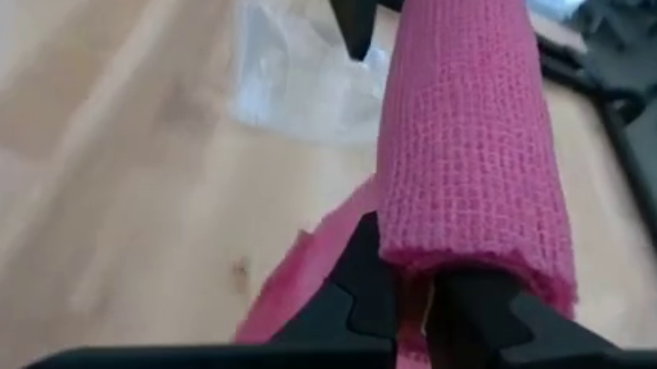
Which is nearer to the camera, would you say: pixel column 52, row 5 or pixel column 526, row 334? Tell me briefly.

Pixel column 526, row 334 is closest.

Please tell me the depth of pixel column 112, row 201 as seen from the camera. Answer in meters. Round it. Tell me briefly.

0.30 m or so.

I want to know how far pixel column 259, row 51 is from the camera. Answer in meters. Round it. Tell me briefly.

It's about 0.43 m away.

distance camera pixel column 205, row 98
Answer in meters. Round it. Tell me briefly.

About 0.38 m from the camera.

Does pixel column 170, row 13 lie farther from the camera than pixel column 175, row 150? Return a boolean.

True

